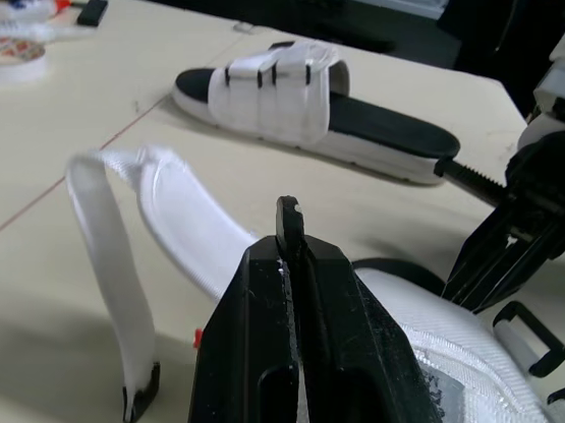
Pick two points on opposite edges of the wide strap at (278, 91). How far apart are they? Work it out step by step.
True span ≈ 7.8 cm
Endpoints: (278, 48), (278, 140)
Apparent span = 140 - 48 = 92 px
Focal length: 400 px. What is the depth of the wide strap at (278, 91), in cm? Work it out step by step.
Depth = focal length · true span / apparent span = 400 · 7.8 / 92 = 33.9 cm
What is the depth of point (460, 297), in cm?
18.9
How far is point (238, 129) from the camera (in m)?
0.348
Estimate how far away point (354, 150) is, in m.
0.335
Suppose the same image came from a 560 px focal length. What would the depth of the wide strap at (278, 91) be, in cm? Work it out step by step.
Depth = focal length · true span / apparent span = 560 · 7.8 / 92 = 47.5 cm
